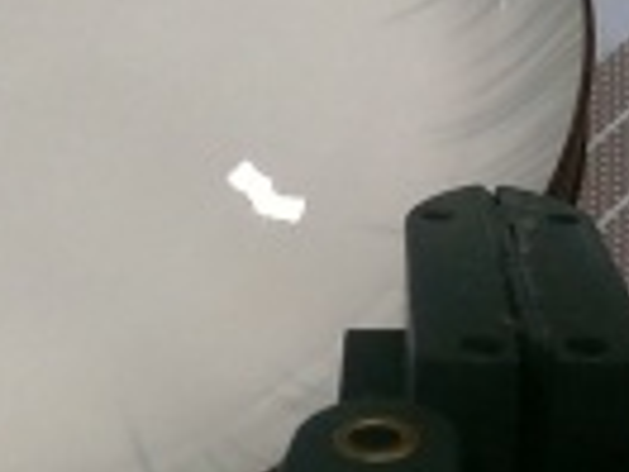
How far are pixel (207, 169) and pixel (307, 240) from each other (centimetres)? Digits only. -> 2.5
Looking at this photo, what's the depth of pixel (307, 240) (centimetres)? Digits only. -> 18.1
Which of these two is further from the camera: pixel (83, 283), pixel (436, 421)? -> pixel (83, 283)
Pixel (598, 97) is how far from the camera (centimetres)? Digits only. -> 20.0
